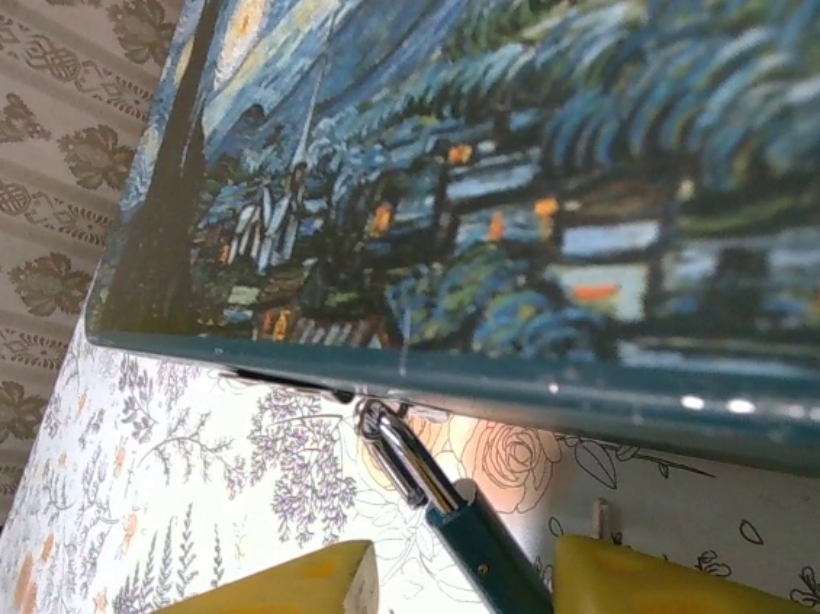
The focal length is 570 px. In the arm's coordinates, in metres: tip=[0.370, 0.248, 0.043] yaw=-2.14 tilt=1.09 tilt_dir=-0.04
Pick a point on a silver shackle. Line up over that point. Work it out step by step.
Silver shackle: pixel (405, 456)
Spot straight below the gripper: (465, 563)
Offset right in the image ≈ -0.001 m
Offset up in the image ≈ 0.016 m
Image right, in the arm's axes = (cos(yaw), sin(yaw)) = (cos(-2.14), sin(-2.14)) = (-0.539, -0.842)
Image up, in the arm's axes = (-sin(yaw), cos(yaw)) = (0.842, -0.539)
Move = offset right × image right + offset up × image up = -0.001 × (-0.539, -0.842) + 0.016 × (0.842, -0.539) = (0.014, -0.008) m
New position = tip + move = (0.370, 0.248) + (0.014, -0.008) = (0.384, 0.240) m
Distance to move = √(0.014² + (-0.008)²) = 0.016 m
Lined up already (within 0.02 m)? 0.016 < 0.02, so yes
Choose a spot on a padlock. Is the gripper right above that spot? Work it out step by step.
Padlock: pixel (491, 559)
Spot straight below the gripper: (465, 563)
Offset right in the image ≈ 0.004 m
Offset up in the image ≈ 0.000 m
Image right, in the arm's axes = (cos(yaw), sin(yaw)) = (cos(-2.14), sin(-2.14)) = (-0.539, -0.842)
Image up, in the arm's axes = (-sin(yaw), cos(yaw)) = (0.842, -0.539)
Move = offset right × image right + offset up × image up = 0.004 × (-0.539, -0.842) + 0.000 × (0.842, -0.539) = (-0.002, -0.003) m
New position = tip + move = (0.370, 0.248) + (-0.002, -0.003) = (0.368, 0.245) m
Distance to move = √((-0.002)² + (-0.003)²) = 0.004 m
Lined up (within 0.02 m)? 0.004 < 0.02, so yes
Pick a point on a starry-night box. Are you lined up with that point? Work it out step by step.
Starry-night box: pixel (571, 174)
Spot straight below the gripper: (465, 563)
Offset right in the image ≈ 0.055 m
Offset up in the image ≈ 0.018 m
Image right, in the arm's axes = (cos(yaw), sin(yaw)) = (cos(-2.14), sin(-2.14)) = (-0.539, -0.842)
Image up, in the arm's axes = (-sin(yaw), cos(yaw)) = (0.842, -0.539)
Move = offset right × image right + offset up × image up = 0.055 × (-0.539, -0.842) + 0.018 × (0.842, -0.539) = (-0.014, -0.056) m
New position = tip + move = (0.370, 0.248) + (-0.014, -0.056) = (0.356, 0.192) m
Distance to move = √((-0.014)² + (-0.056)²) = 0.058 m
Lined up (within 0.02 m)? 0.058 ≥ 0.02, so no
